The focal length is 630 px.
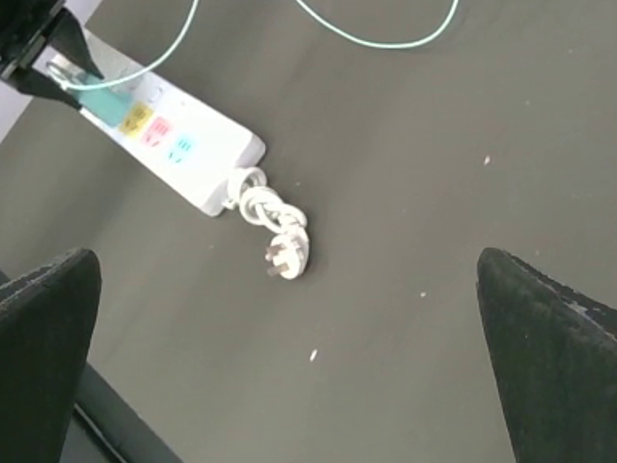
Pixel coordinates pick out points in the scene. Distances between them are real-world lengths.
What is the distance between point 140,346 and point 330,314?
17.8 cm

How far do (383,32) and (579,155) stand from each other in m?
0.210

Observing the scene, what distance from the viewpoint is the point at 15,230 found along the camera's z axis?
2.272ft

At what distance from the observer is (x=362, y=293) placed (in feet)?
1.504

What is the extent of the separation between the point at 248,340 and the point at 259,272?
54mm

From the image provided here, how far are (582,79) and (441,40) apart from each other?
121 mm

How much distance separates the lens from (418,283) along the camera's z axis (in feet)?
1.445

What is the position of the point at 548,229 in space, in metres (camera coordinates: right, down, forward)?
(0.156, -0.002, 0.411)

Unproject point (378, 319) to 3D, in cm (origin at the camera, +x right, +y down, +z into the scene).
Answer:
(4.8, 6.0, 44.5)

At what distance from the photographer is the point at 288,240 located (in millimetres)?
476

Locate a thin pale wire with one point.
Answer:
(323, 21)

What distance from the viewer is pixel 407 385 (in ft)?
1.374

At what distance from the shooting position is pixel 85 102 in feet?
2.119

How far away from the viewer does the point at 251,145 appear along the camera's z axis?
0.535 metres

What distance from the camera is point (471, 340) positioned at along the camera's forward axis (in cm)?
40.9

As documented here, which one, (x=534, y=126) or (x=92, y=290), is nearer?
(x=92, y=290)

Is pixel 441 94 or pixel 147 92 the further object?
pixel 147 92

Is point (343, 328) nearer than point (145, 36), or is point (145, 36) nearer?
point (343, 328)
